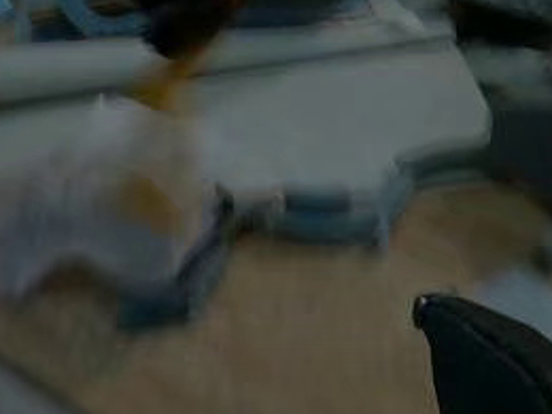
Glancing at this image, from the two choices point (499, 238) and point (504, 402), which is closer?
point (504, 402)

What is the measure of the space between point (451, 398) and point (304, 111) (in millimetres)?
295

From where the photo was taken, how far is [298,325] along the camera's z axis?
31.1 centimetres

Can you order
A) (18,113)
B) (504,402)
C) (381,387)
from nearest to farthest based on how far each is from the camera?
(504,402)
(381,387)
(18,113)

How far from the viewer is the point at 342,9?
45.1 centimetres

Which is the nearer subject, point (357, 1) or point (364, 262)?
point (364, 262)

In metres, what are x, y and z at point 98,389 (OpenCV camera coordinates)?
(-0.060, 0.062, 0.286)

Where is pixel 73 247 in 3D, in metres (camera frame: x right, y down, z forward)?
(-0.075, 0.015, 0.311)

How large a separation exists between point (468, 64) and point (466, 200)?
8.9 cm

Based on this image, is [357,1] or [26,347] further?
[357,1]

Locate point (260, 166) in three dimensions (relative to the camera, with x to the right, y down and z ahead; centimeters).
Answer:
(-0.7, -1.7, 35.7)

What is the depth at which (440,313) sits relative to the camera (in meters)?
0.111

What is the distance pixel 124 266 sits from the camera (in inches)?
12.00

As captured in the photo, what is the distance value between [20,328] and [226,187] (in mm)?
96

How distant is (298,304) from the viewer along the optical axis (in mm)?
319

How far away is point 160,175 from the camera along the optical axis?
32.7cm

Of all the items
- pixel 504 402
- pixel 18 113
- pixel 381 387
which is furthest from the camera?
pixel 18 113

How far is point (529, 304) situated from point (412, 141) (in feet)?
0.294

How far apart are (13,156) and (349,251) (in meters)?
0.154

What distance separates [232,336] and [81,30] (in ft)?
0.701

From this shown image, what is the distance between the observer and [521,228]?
1.179 feet

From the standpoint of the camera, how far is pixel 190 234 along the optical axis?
0.312 m

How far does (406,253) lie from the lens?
13.53 inches
